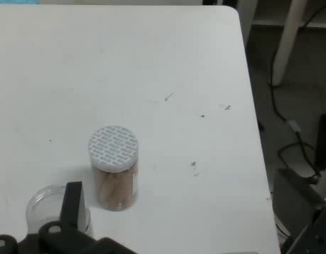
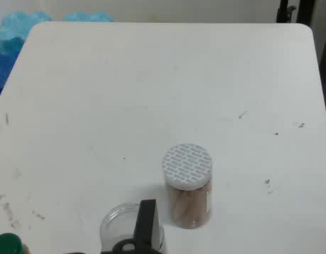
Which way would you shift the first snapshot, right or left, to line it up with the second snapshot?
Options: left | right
right

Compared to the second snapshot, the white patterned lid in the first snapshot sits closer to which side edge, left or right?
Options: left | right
left

